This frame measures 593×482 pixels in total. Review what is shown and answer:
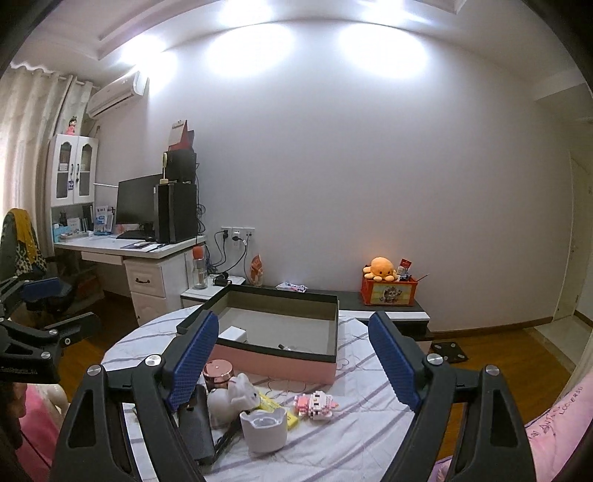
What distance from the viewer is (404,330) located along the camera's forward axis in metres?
1.132

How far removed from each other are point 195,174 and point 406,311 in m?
1.599

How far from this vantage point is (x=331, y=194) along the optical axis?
139.1 cm

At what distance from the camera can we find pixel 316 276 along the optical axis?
151.9cm

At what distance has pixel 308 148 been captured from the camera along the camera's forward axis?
4.416ft

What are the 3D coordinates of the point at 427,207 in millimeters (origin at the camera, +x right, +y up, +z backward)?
(909, 316, -1317)

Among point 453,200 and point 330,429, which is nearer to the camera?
point 330,429

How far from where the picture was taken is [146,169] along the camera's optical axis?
59.79 inches

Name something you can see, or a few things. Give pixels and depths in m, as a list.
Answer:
- white rabbit (233,400): 0.231 m
- white cup (264,430): 0.189 m

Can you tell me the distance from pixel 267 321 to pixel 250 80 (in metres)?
1.614

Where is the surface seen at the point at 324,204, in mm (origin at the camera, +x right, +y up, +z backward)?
(204, 311, -1412)

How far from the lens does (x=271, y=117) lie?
132.4 cm

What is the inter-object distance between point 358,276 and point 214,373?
1331mm

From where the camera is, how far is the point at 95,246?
1.129 m

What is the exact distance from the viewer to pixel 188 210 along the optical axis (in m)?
1.359

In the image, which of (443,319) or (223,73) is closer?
(223,73)

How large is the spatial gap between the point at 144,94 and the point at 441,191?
2584mm
